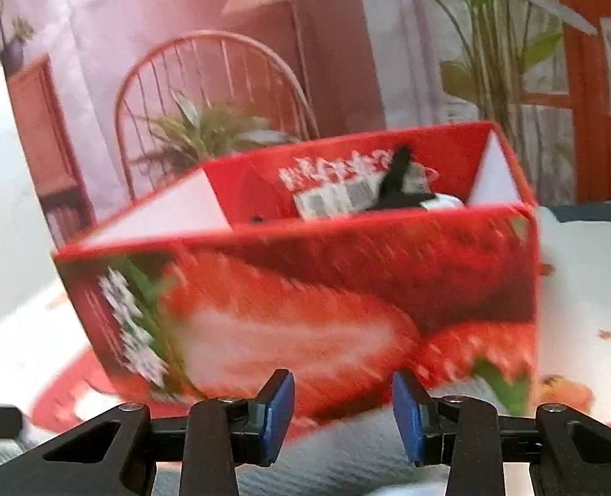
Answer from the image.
How far is the surface at (269,294) from me, looking through this camera (centimetres)?

24.2

Depth of the surface at (297,275) from the viewer (centimetres)?

23.0

Say which is nearer to the lens: the surface at (166,355) or the surface at (389,225).

surface at (389,225)

At what distance from the camera does the surface at (13,151) appear (centimetres)?

109.0

What's the distance to the surface at (239,295) from the camera position (centimetres)?

24.8

